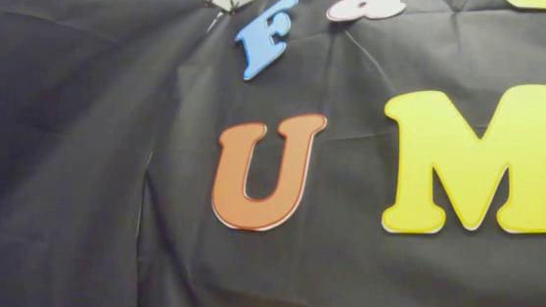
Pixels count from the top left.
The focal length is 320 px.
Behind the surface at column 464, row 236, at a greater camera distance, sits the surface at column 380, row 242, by 0.087 meters.
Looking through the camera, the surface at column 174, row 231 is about 0.863 meters away.
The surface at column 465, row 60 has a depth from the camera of 0.564 meters.
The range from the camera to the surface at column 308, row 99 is 0.789 meters.
